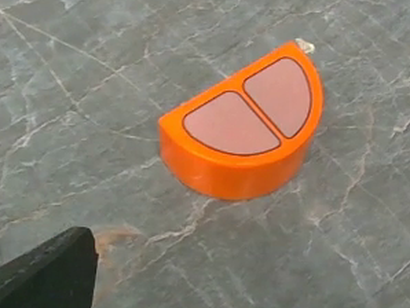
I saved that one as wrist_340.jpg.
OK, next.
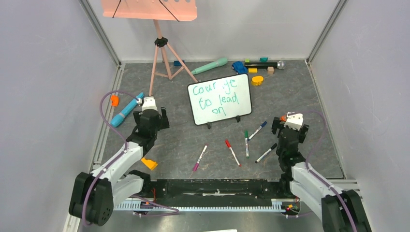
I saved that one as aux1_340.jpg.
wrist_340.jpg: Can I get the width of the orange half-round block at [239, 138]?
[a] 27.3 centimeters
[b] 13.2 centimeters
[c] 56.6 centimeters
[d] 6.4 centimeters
[d] 6.4 centimeters
